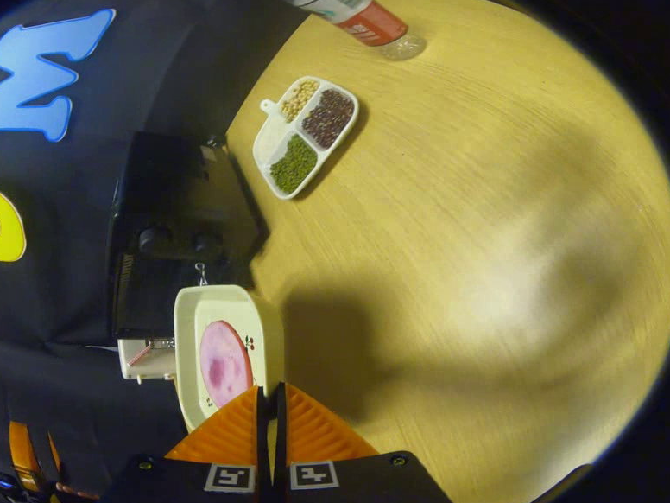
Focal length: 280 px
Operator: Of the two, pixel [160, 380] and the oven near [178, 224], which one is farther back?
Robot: Pixel [160, 380]
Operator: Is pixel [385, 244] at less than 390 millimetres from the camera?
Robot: Yes
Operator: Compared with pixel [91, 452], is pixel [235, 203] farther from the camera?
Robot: No
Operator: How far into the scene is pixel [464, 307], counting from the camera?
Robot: Around 170 millimetres
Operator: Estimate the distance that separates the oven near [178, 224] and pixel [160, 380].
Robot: Around 919 millimetres
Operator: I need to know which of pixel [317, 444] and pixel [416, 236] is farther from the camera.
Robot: Pixel [416, 236]
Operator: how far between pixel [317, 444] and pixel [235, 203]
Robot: Around 317 millimetres
